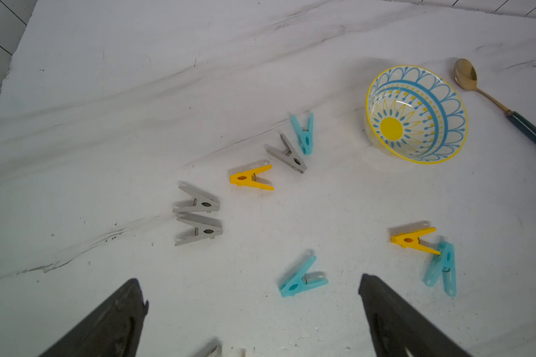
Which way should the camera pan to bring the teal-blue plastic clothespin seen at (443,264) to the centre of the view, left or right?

right

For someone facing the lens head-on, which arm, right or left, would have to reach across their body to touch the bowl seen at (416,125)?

right

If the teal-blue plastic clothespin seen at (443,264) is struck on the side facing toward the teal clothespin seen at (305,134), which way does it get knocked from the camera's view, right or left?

right

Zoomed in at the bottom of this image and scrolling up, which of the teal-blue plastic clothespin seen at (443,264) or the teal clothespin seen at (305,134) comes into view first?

the teal-blue plastic clothespin

